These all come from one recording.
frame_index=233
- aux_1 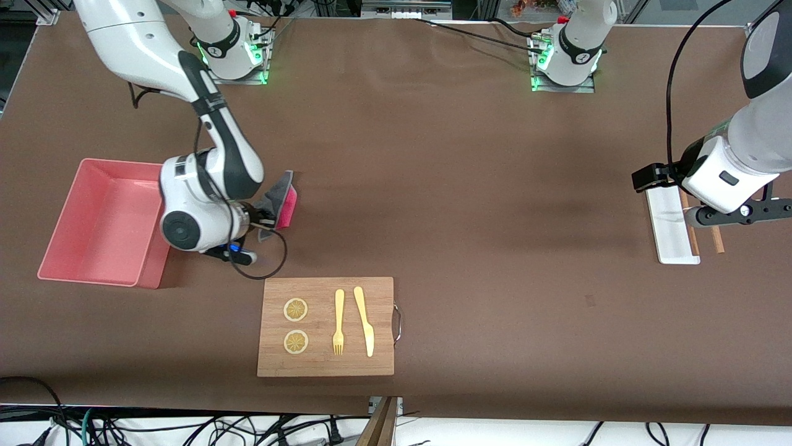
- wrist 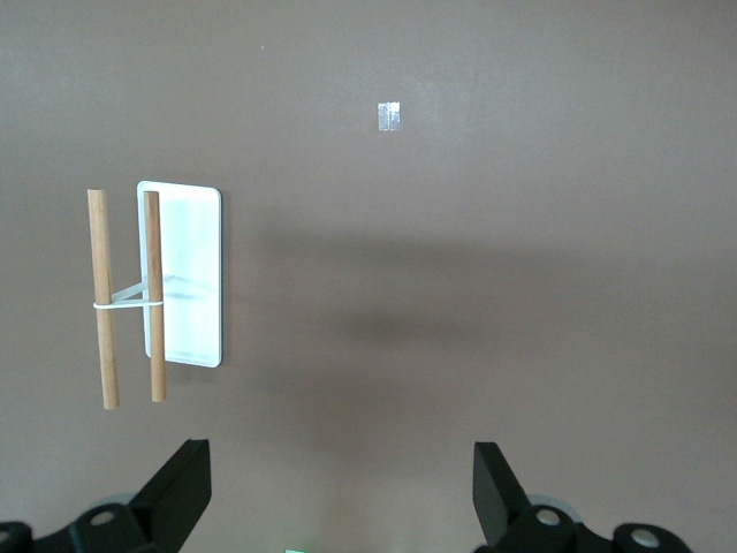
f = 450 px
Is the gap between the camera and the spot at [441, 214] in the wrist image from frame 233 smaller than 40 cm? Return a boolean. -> false
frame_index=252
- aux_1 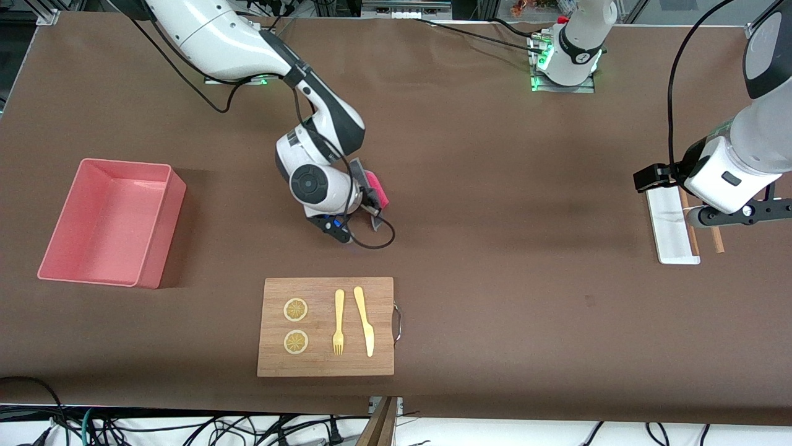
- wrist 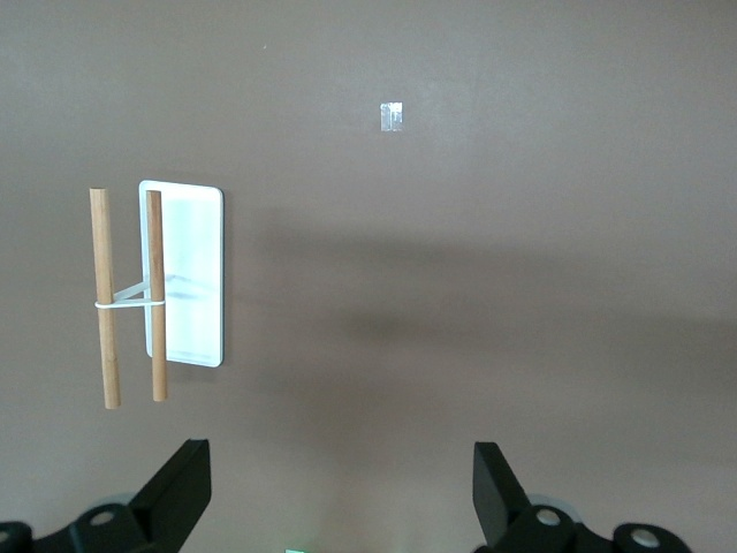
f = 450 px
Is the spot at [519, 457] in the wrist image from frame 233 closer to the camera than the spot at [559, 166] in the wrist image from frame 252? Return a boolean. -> false
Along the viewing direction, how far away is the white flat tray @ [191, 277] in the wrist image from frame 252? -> 58.2 cm
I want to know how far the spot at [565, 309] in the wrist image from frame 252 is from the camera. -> 53.9 cm
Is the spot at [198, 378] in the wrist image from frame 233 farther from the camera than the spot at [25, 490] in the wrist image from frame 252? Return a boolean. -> false
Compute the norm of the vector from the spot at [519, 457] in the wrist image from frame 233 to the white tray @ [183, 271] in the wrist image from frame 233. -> 51.2 cm
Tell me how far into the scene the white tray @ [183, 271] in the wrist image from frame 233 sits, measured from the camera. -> 58.2 cm
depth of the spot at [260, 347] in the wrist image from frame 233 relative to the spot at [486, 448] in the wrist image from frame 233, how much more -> 46.2 cm
